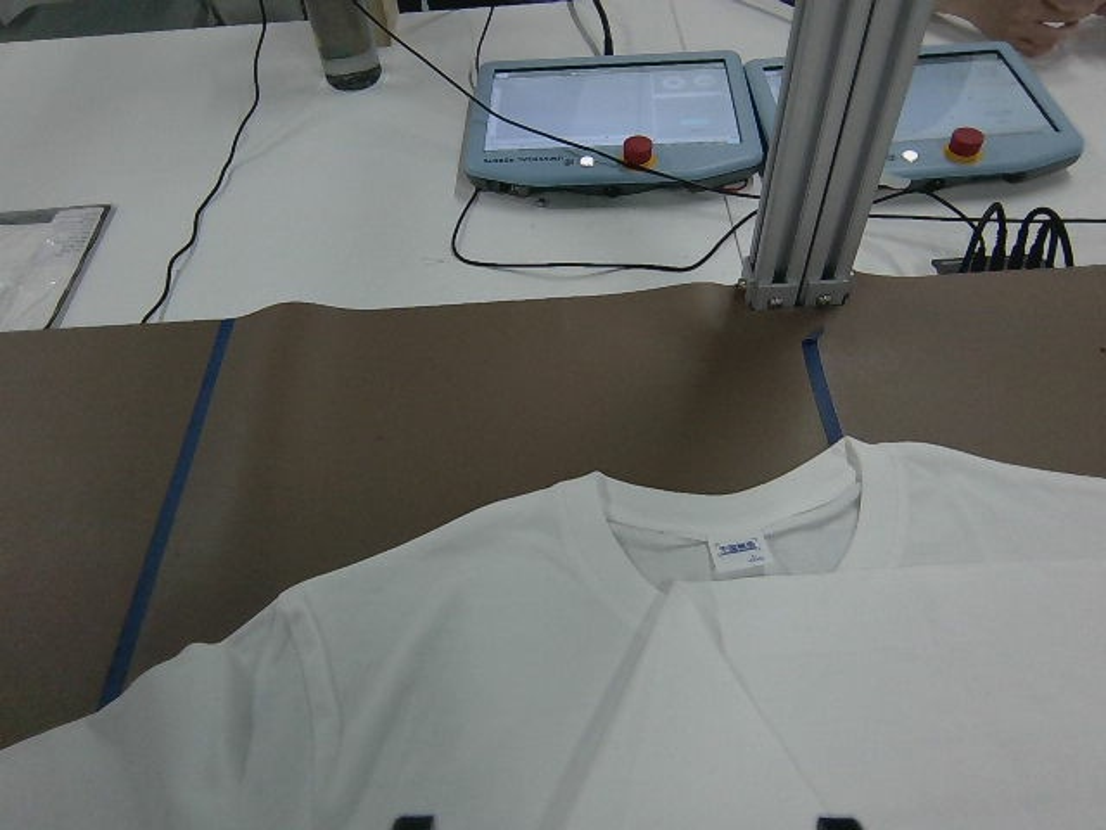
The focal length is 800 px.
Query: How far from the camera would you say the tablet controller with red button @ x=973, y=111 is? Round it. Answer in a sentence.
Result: It's 0.81 metres away.
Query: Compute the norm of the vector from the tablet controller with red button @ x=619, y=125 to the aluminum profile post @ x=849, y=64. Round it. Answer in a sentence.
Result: That's roughly 0.45 metres.
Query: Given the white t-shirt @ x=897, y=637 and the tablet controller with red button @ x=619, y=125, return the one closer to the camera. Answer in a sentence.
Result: I'd say the white t-shirt.
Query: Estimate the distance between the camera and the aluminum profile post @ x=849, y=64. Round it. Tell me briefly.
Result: 0.41 metres or so.
